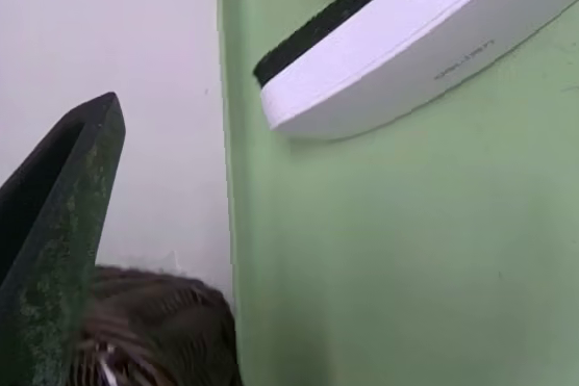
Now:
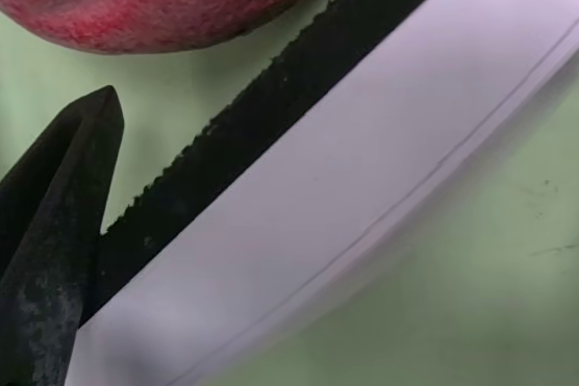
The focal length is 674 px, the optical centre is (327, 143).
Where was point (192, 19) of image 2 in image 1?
out of view
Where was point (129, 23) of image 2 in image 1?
out of view
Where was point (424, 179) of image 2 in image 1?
out of view
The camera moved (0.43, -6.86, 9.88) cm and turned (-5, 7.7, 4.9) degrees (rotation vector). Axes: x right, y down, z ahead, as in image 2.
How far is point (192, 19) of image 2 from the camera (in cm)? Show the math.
In image 1: out of view, so can't triangulate
Depth ≈ 9.7 cm
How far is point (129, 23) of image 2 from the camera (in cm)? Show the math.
In image 1: out of view, so can't triangulate
Depth ≈ 9.4 cm
